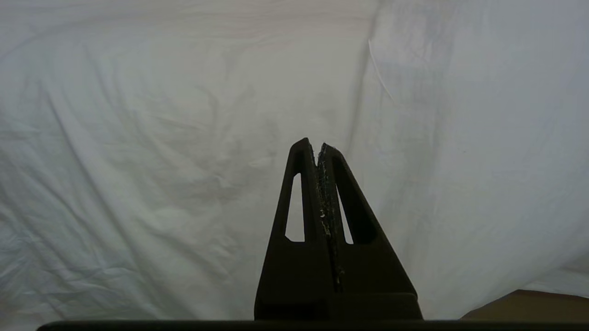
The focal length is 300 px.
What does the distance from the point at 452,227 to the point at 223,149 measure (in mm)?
243

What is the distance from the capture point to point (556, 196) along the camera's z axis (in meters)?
0.26

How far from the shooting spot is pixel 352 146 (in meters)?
0.31

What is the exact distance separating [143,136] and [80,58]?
13.6 centimetres

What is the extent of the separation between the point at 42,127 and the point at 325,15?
16.15 inches

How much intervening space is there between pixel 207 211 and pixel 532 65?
362 mm

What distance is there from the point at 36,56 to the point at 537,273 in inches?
23.73

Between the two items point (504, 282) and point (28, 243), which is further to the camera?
point (28, 243)

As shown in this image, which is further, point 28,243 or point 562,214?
point 28,243

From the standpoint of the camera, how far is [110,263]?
0.36m

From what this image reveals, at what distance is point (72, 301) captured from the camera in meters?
0.39

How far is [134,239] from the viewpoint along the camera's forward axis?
0.34 metres

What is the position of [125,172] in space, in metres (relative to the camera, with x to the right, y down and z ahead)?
(-0.191, 0.007, 0.333)

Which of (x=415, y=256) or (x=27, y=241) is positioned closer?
(x=415, y=256)

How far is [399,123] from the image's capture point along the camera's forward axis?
28.9 centimetres

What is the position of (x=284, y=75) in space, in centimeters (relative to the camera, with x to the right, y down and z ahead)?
(-1.2, -10.3, 33.5)

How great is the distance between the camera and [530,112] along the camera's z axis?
0.26m

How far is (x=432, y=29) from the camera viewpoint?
31.5 cm

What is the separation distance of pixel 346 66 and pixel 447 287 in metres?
0.25

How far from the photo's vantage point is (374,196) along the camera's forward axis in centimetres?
29.5

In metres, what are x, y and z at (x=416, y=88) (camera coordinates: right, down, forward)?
(0.119, -0.076, 0.287)
